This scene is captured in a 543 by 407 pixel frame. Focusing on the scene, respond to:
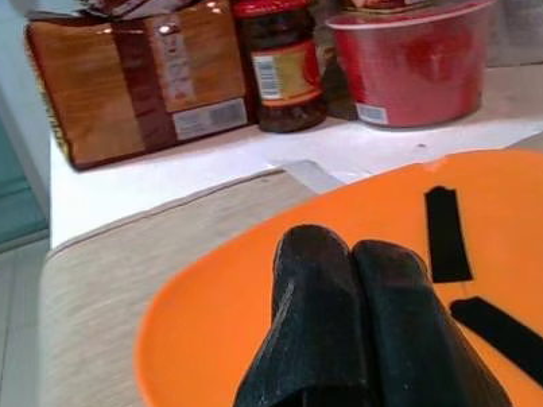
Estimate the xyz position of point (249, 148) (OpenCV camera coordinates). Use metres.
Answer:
(-0.018, -0.045, 0.462)

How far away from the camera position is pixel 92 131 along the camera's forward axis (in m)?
0.476

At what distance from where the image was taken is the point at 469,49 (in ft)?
1.309

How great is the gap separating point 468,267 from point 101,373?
170 mm

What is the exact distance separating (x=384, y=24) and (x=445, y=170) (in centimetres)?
13.0

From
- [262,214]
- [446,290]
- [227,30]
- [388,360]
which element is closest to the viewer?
[388,360]

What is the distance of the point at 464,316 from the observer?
0.704ft

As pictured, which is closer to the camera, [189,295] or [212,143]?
[189,295]

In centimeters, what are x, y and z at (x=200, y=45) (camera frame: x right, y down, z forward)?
(-6.0, -13.4, 46.8)

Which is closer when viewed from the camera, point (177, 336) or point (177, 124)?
point (177, 336)

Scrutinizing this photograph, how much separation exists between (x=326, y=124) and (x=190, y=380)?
0.310 metres

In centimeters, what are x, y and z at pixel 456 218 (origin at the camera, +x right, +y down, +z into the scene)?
(9.6, 0.8, 27.7)

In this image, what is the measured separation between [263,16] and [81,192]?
20.2 centimetres

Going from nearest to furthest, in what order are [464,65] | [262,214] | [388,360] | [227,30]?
[388,360] < [262,214] < [464,65] < [227,30]

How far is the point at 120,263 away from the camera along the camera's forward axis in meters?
0.325

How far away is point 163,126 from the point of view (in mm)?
488

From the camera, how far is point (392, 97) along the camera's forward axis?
415 mm

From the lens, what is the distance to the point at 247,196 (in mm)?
372

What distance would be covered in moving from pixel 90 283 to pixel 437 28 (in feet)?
0.934

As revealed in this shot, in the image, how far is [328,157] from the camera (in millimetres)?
412

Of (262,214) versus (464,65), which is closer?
(262,214)

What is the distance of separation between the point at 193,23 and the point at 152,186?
5.63 inches

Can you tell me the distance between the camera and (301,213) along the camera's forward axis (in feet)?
0.999
